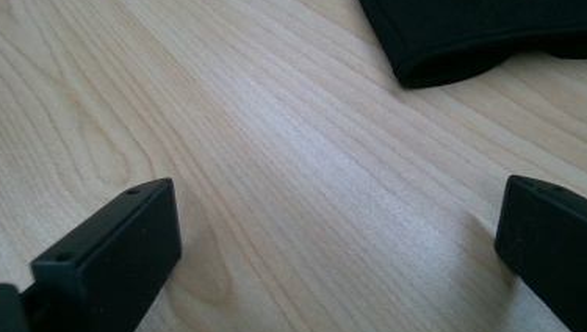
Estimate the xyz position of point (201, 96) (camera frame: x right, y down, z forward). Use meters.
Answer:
(-0.033, -0.025, 0.124)

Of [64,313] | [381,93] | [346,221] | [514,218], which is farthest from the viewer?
[381,93]

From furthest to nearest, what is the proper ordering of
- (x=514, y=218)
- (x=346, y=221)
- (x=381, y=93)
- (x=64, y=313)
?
(x=381, y=93), (x=346, y=221), (x=514, y=218), (x=64, y=313)

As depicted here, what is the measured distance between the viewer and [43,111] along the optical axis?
4.82 inches

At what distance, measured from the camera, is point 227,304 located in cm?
9.1

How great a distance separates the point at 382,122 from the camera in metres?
0.12

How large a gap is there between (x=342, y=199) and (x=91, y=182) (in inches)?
3.11

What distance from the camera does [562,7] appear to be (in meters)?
0.12

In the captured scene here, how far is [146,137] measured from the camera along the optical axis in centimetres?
11.6

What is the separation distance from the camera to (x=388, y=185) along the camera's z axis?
105 millimetres

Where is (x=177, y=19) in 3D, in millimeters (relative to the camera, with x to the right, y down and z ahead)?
(-48, -61, 142)

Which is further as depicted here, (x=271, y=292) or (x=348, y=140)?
(x=348, y=140)

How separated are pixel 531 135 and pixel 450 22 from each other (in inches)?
1.88

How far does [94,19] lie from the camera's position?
14.4 centimetres

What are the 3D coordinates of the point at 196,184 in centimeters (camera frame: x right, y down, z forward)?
(-3.0, 0.6, 10.8)

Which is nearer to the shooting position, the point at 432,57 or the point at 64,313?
the point at 64,313

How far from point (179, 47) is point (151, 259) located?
9.4 cm

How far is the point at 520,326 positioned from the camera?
0.09m

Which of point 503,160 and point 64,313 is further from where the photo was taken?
point 503,160

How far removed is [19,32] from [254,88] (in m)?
0.10

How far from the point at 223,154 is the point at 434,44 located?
79mm

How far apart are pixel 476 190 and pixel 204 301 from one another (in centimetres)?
8.7

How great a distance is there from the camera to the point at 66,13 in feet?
0.48
